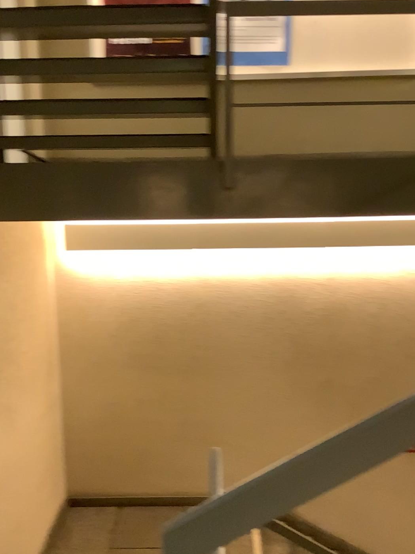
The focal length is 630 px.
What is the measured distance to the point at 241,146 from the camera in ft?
12.7

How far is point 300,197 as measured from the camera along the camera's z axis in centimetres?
397

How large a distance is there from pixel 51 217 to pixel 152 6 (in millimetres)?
1463

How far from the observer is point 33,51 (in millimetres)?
3235

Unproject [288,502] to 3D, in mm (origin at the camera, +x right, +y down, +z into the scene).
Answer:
(145, 401, 1108)

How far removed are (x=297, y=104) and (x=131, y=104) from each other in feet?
3.27

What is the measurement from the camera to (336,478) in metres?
1.11

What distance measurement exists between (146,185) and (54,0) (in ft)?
4.28

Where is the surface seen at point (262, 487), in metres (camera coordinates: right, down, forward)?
(0.10, 0.38, 1.12)

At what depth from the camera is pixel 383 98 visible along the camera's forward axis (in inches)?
149

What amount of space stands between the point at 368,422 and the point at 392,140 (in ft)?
10.1

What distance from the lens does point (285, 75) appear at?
3741mm

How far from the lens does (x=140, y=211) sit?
3.98 meters

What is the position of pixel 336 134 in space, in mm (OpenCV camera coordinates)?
(777, -858, 3855)

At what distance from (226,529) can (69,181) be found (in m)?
3.15

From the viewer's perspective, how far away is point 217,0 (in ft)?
9.70

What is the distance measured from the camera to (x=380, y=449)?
43.1 inches
